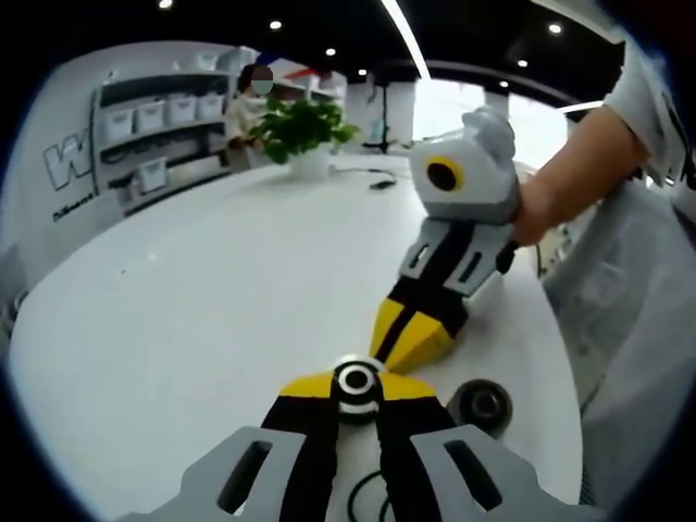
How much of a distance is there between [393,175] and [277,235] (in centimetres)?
59.7

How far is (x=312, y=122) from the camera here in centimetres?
60.5

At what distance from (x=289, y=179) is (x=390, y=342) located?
0.732 m

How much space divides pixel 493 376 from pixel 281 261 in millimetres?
250

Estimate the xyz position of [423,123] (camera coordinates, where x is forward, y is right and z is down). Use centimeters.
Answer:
(407.9, 148.9, -305.8)

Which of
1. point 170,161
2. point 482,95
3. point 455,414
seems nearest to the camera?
point 455,414

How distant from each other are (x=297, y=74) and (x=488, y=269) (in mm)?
4220

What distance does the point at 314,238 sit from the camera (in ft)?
1.068

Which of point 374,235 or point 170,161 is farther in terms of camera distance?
point 170,161

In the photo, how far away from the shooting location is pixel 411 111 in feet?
13.271

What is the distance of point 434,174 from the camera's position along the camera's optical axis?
5.72 inches

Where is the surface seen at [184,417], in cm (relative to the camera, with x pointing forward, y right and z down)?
(9.8, -11.3, 10.1)

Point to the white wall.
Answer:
(67, 163)

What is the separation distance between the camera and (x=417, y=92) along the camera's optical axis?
150.44 inches

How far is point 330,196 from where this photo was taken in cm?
52.8

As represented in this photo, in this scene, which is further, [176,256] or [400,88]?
[400,88]

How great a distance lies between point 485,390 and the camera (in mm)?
107

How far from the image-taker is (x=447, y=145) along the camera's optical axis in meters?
0.128
